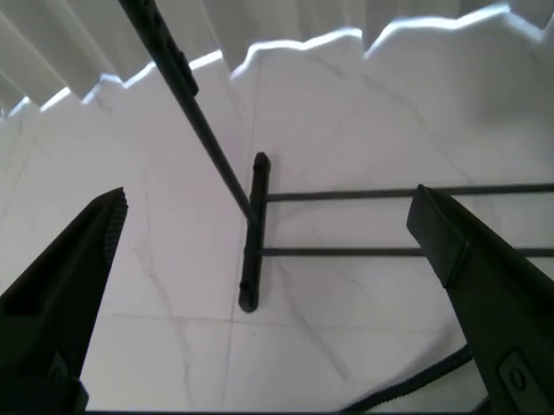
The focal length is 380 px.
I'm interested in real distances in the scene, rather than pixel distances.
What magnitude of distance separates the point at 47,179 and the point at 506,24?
1381 millimetres

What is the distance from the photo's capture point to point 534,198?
0.834 meters

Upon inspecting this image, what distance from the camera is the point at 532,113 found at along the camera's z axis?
3.040 ft

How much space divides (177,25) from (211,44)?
0.404 ft

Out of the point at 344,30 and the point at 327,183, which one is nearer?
the point at 327,183

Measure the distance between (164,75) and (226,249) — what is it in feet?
1.669

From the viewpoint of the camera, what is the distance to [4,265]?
0.995m

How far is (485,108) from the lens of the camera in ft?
3.131

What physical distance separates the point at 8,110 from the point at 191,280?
104.3 centimetres

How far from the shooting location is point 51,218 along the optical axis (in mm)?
1044

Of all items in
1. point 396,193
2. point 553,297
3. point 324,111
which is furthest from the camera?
point 324,111

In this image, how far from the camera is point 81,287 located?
0.151 metres

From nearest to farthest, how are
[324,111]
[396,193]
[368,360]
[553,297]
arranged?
[553,297] < [368,360] < [396,193] < [324,111]

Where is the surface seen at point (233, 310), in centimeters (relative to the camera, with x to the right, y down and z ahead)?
(-9.8, 23.1, 83.5)

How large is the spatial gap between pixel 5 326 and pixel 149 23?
396 millimetres

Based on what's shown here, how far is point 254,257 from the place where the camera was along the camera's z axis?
846 mm

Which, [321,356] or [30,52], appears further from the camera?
[30,52]

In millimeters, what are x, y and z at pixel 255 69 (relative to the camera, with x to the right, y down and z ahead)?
(-69, -426, 1163)

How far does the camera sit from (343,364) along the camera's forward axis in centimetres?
75.0

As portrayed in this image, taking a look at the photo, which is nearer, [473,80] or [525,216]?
[525,216]

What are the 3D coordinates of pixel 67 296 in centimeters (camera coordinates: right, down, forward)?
(-8.2, 3.5, 13.9)

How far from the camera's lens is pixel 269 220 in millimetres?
922

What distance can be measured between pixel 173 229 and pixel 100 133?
47.2 cm
